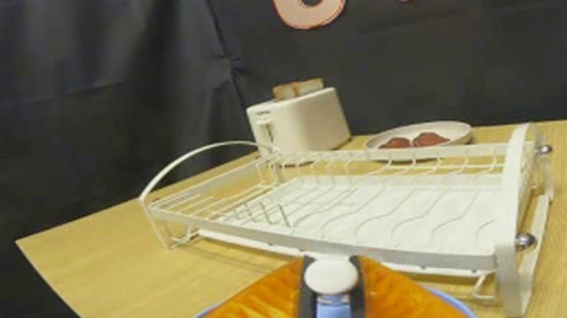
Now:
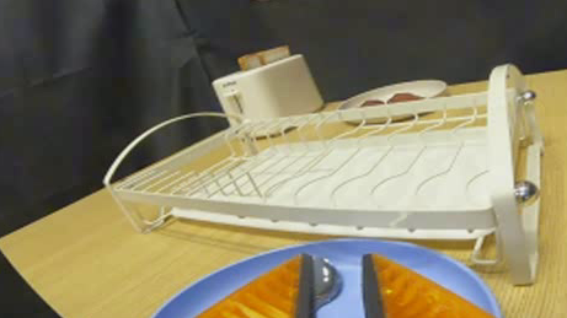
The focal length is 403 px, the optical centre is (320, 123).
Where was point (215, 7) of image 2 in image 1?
[254, 32]
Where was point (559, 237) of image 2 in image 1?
[552, 278]
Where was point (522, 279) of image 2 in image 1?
[513, 313]
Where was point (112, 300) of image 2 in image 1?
[135, 308]
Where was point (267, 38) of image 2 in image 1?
[301, 67]
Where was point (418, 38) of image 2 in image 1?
[449, 78]
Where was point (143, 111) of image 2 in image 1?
[173, 128]
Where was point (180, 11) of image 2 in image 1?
[219, 32]
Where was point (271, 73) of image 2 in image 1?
[304, 104]
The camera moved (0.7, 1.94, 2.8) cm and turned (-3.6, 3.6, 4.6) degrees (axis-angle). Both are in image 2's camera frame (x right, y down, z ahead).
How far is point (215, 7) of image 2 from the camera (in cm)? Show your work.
In image 1: (254, 32)
Lens distortion: too large to triangulate
Depth by eye ≈ 106.4 cm
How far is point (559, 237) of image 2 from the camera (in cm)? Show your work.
In image 1: (552, 278)
Lens distortion: too large to triangulate
Depth by eye ≈ 23.6 cm
